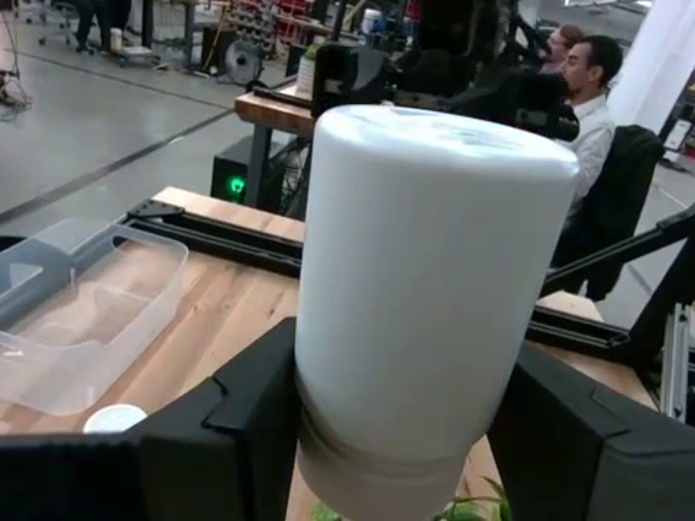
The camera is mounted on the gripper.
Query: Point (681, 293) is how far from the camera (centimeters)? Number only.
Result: 60.8
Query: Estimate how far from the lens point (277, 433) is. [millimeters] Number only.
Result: 75
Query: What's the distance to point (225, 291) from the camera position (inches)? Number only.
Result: 24.2
